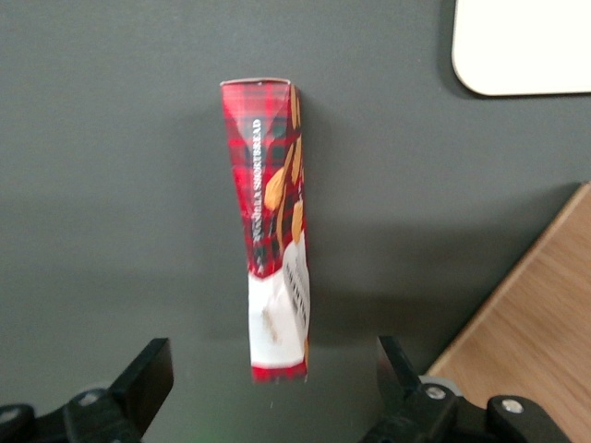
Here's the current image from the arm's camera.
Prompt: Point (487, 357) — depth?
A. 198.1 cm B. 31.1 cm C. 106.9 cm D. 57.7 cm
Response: B

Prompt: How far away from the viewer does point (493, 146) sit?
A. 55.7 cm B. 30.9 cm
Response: B

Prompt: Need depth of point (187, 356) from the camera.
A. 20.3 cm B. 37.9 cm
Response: B

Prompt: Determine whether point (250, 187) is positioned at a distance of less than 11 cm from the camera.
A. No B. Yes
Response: A

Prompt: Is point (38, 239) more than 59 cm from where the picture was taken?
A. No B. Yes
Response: A

